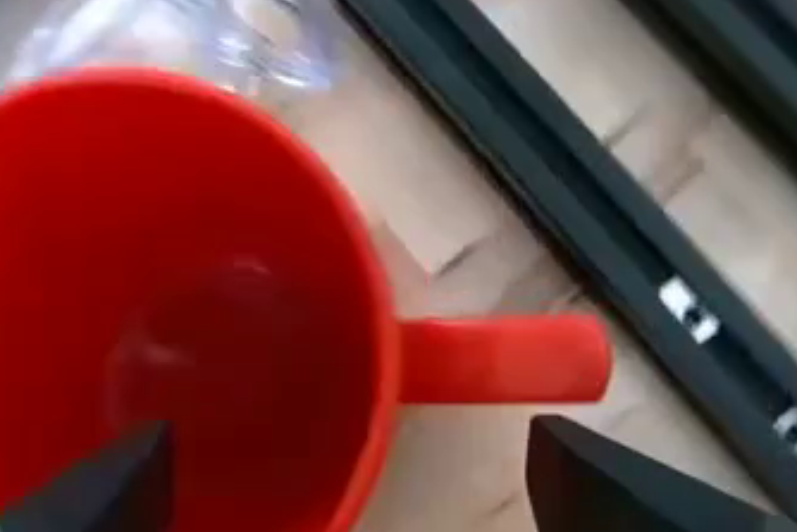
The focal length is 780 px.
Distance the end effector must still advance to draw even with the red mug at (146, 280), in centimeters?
About 7.8 centimeters along the axis.

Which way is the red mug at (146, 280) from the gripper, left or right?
Hmm, left.

